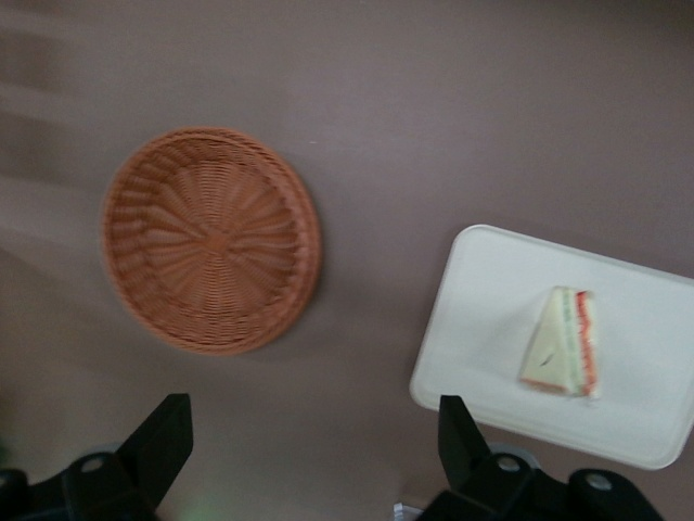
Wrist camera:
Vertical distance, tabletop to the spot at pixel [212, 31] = 0.0cm
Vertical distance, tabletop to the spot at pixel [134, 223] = 2.5cm
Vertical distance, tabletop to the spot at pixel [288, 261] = 1.6cm
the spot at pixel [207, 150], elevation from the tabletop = 3.4cm
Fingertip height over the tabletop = 42.0cm
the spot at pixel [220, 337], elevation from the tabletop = 3.8cm
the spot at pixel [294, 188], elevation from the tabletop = 5.6cm
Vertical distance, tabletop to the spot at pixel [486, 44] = 0.0cm
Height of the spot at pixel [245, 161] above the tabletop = 2.7cm
